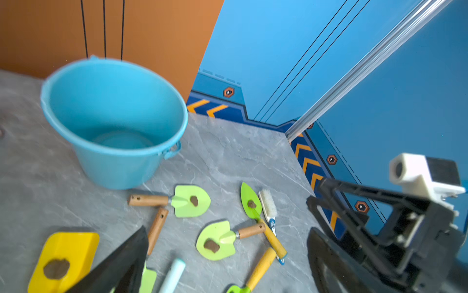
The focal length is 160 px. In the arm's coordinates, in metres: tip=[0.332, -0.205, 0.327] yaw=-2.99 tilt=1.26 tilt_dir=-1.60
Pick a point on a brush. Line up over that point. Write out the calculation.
Brush: pixel (268, 205)
Where the gripper would land: (142, 283)
Offset right in the image ≈ 0.298 m
Offset up in the image ≈ 0.183 m
Image right, in the arm's axes = (cos(yaw), sin(yaw)) = (cos(-2.99), sin(-2.99)) = (-0.989, -0.151)
Image up, in the arm's axes = (-sin(yaw), cos(yaw)) = (0.151, -0.989)
Move = offset right × image right + offset up × image up = 0.298 × (-0.989, -0.151) + 0.183 × (0.151, -0.989) = (-0.267, -0.226) m
Goal = tip + move = (0.332, -0.205) + (-0.267, -0.226) = (0.065, -0.431) m
Distance to move = √((-0.267)² + (-0.226)²) = 0.350 m
Lined up already (within 0.02 m)? 0.350 ≥ 0.02, so no
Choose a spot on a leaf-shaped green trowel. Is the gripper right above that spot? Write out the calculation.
Leaf-shaped green trowel: pixel (246, 195)
Where the gripper would land: (142, 283)
Offset right in the image ≈ 0.236 m
Offset up in the image ≈ 0.211 m
Image right, in the arm's axes = (cos(yaw), sin(yaw)) = (cos(-2.99), sin(-2.99)) = (-0.989, -0.151)
Image up, in the arm's axes = (-sin(yaw), cos(yaw)) = (0.151, -0.989)
Move = offset right × image right + offset up × image up = 0.236 × (-0.989, -0.151) + 0.211 × (0.151, -0.989) = (-0.202, -0.244) m
Goal = tip + move = (0.332, -0.205) + (-0.202, -0.244) = (0.130, -0.449) m
Distance to move = √((-0.202)² + (-0.244)²) = 0.317 m
Lined up (within 0.02 m)? 0.317 ≥ 0.02, so no
